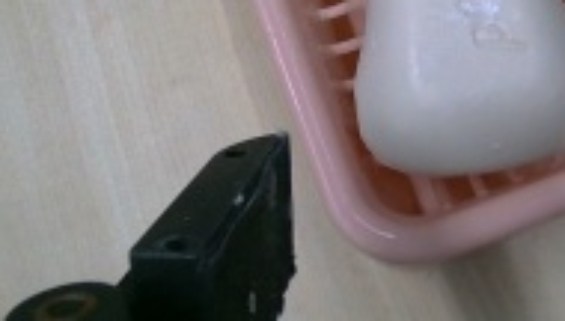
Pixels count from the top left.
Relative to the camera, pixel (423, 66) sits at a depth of 123 mm.
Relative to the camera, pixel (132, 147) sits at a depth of 183 mm.
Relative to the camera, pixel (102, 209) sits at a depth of 182 mm.
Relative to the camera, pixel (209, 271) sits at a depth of 71 mm.
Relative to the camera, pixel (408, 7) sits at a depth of 125 mm.
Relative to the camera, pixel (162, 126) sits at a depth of 182 mm.
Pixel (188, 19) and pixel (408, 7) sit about 77 mm from each other.
